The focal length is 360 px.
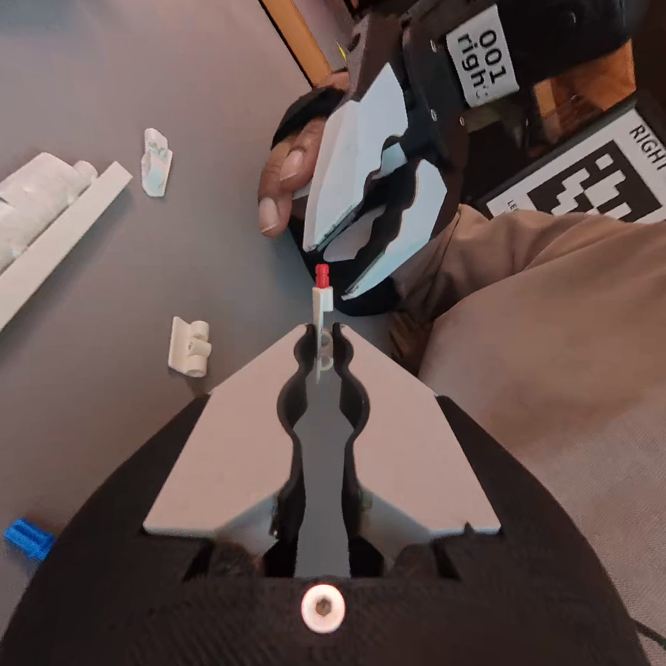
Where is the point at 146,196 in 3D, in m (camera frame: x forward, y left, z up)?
(0.170, 0.086, 0.061)

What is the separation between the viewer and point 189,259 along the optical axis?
0.176m

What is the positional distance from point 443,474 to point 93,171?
161mm

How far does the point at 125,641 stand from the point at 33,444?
0.074 meters

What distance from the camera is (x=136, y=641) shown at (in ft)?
0.141

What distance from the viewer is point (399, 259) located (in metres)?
0.164

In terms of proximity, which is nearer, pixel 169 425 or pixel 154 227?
pixel 169 425

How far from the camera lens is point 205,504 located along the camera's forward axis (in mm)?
65

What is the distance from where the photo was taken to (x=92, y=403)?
0.361ft

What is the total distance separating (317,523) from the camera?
6.75 inches

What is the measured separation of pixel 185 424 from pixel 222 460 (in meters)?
0.016

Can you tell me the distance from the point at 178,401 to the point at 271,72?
0.406m

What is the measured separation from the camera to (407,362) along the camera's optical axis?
371mm

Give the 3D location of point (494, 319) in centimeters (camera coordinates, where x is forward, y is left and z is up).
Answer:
(30.8, -13.6, 0.9)

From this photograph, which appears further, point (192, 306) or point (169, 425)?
point (192, 306)

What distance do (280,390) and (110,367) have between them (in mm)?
66

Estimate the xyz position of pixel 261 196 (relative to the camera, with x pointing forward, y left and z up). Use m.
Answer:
(0.186, 0.036, 0.067)

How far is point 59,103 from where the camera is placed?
0.498ft

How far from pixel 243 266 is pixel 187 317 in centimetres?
6.3

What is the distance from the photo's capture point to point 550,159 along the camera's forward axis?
2.366 feet
